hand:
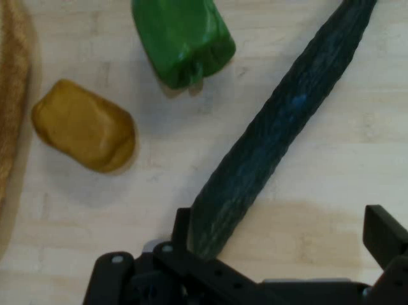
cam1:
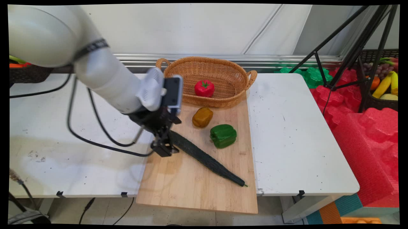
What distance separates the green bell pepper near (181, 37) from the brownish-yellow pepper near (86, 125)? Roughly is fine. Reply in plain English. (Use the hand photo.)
Straight line: 103 mm.
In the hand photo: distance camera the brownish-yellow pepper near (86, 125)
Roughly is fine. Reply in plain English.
I'd say 307 mm.
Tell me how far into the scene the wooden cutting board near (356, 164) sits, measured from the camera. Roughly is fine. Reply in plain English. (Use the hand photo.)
It's 314 mm away.
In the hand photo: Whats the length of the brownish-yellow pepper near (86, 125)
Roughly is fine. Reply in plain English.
Around 88 mm, longest side.
